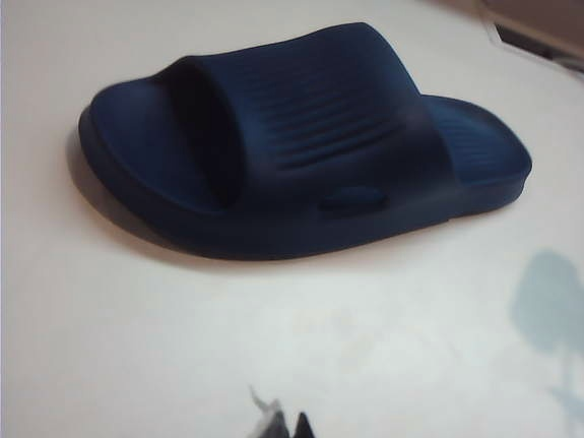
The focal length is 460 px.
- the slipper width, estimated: 10.7 centimeters
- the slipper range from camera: 20.2 centimeters
